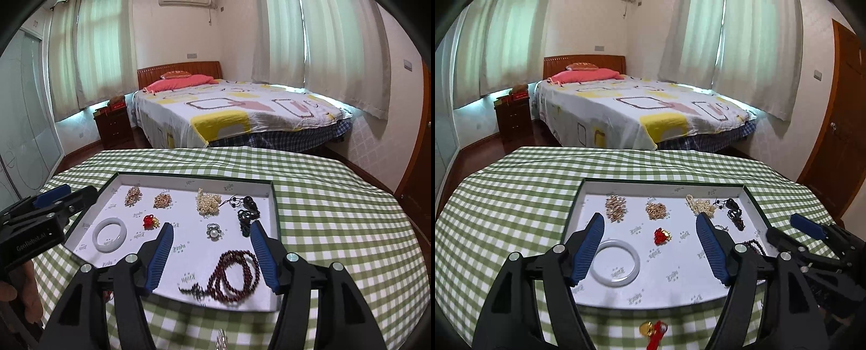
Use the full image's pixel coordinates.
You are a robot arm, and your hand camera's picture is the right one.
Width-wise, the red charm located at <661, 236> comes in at 2.6 cm.
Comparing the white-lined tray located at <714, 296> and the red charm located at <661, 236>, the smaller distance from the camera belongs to the white-lined tray.
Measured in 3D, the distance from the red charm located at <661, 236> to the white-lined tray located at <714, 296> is 11.7 cm.
